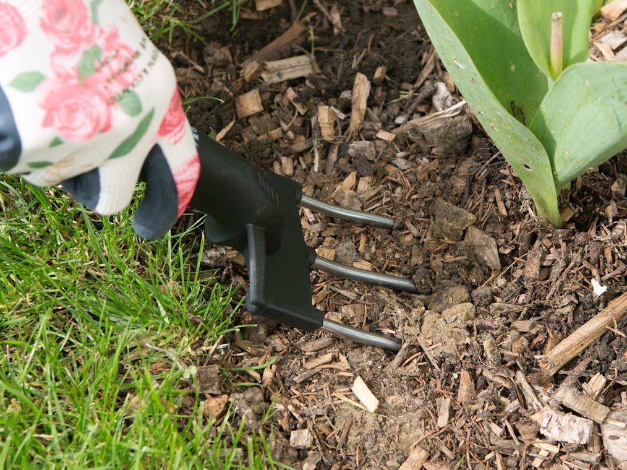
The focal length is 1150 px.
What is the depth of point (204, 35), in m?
0.669
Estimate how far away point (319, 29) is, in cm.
67.7
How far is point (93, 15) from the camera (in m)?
0.423
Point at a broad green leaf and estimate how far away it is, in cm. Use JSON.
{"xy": [459, 57], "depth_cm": 46.3}
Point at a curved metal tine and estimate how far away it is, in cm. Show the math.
Location: (365, 276)
Edges: (313, 263), (418, 290)
Size in pixels = sqrt((418 - 313)^2 + (290 - 263)^2) = 108 px
Real size: about 5.2 cm
Depth = focal length * real size / size in pixels = 1150 * 5.2 / 108 = 55.4 cm
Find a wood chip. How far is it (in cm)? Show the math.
Location: (358, 102)
Edges: (352, 136), (363, 73)
Size in pixels = sqrt((363 - 352)^2 + (136 - 73)^2) = 64 px
Real size: about 3.5 cm
Depth = focal length * real size / size in pixels = 1150 * 3.5 / 64 = 62.9 cm
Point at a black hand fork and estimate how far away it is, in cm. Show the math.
Location: (277, 240)
Edges: (195, 131), (389, 349)
Size in pixels = sqrt((389 - 195)^2 + (349 - 131)^2) = 292 px
Real size: about 13.2 cm
Depth = focal length * real size / size in pixels = 1150 * 13.2 / 292 = 52.0 cm
